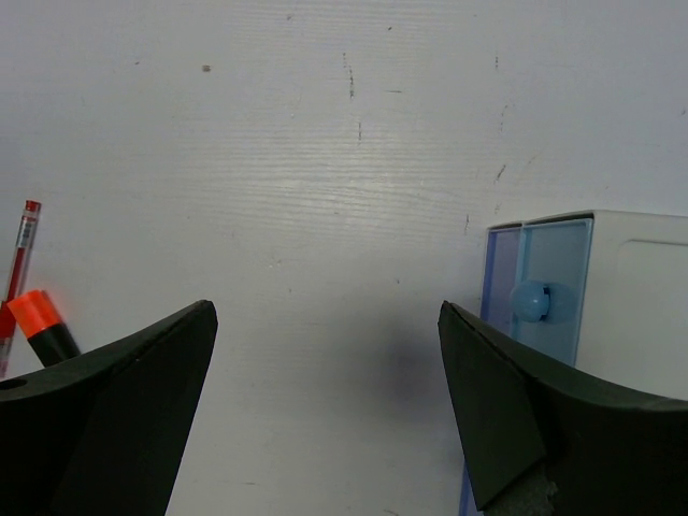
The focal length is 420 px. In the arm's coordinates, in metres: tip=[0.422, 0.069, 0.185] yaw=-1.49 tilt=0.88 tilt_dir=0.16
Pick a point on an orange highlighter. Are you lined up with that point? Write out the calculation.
Orange highlighter: pixel (37, 316)
Spot straight below the gripper: (356, 283)
Gap right in the image ~ -0.249 m
Gap up in the image ~ -0.030 m
Image right, in the arm's axes = (cos(yaw), sin(yaw)) = (cos(-1.49), sin(-1.49)) = (0.081, -0.997)
Image up, in the arm's axes = (-sin(yaw), cos(yaw)) = (0.997, 0.081)
Move = gap right * image right + gap up * image up = -0.249 * (0.081, -0.997) + (-0.030) * (0.997, 0.081) = (-0.050, 0.246) m
New position = tip + move = (0.422, 0.069) + (-0.050, 0.246) = (0.372, 0.315) m
Length of the move = sqrt((-0.050)**2 + 0.246**2) = 0.251 m
Lined up (within 0.02 m)? 0.251 >= 0.02, so no
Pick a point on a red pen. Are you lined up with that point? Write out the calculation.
Red pen: pixel (29, 217)
Spot straight below the gripper: (356, 283)
Gap right in the image ~ -0.265 m
Gap up in the image ~ 0.049 m
Image right, in the arm's axes = (cos(yaw), sin(yaw)) = (cos(-1.49), sin(-1.49)) = (0.081, -0.997)
Image up, in the arm's axes = (-sin(yaw), cos(yaw)) = (0.997, 0.081)
Move = gap right * image right + gap up * image up = -0.265 * (0.081, -0.997) + 0.049 * (0.997, 0.081) = (0.027, 0.268) m
New position = tip + move = (0.422, 0.069) + (0.027, 0.268) = (0.449, 0.337) m
Length of the move = sqrt(0.027**2 + 0.268**2) = 0.269 m
Lined up (within 0.02 m)? 0.269 >= 0.02, so no
